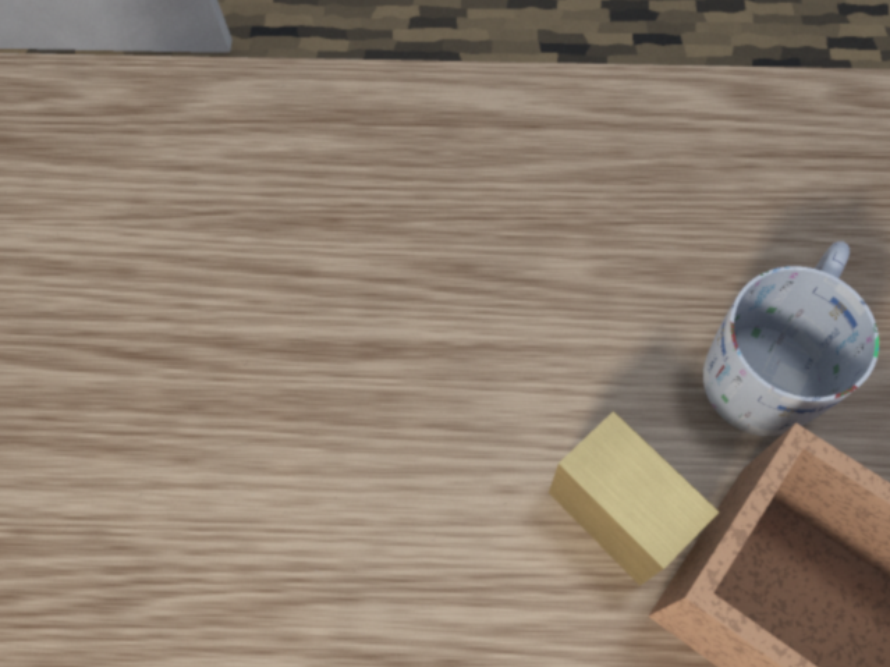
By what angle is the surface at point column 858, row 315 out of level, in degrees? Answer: 89 degrees.
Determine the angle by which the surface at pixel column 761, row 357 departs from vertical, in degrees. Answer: 90 degrees.
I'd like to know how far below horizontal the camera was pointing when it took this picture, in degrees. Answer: 66 degrees.
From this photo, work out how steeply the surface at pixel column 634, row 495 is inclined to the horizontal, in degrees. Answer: 0 degrees.
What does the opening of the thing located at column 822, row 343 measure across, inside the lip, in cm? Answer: 7cm.
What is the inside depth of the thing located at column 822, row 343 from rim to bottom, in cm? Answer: 7cm.
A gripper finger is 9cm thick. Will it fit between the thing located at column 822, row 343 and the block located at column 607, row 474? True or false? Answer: False.
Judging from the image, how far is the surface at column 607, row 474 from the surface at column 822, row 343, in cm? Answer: 16cm.
